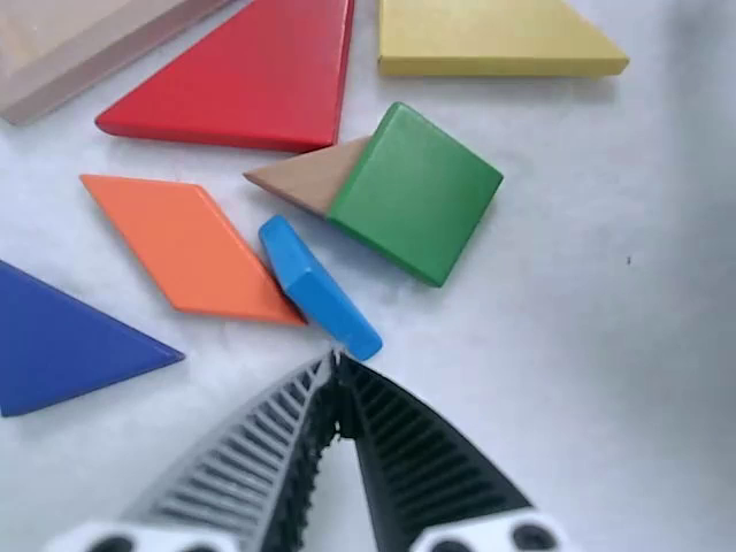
Input: Distance, the brown triangle at (308,177) to the spot at (692,77)? Tell me briefly.
Output: Around 4.5 in.
Input: distance camera the spot at (267,208)
Tell me briefly.
Output: Around 5.9 in.
Input: Work out how far the brown triangle at (308,177) is from the camera's viewpoint. Answer in a sentence.
Output: It's about 5.5 in away.
Input: Tell me how far into the scene the spot at (236,173) sits, measured from the camera. Answer in a sentence.
Output: It's roughly 6.0 in from the lens.
